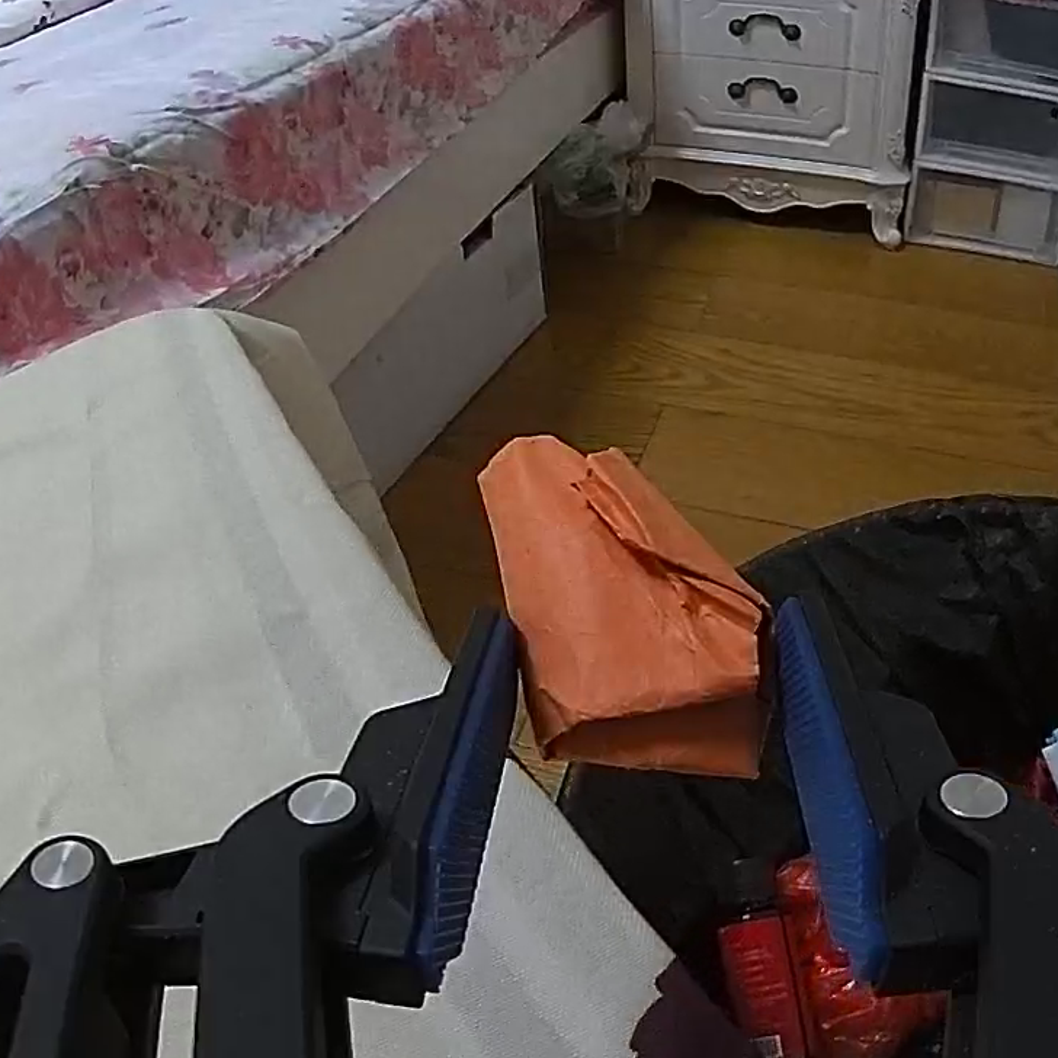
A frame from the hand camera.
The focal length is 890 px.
| width (the orange paper) | 1.4 in. |
| direct distance the white nightstand @ column 765, row 39–the orange paper @ column 635, row 624 | 58.7 in. |
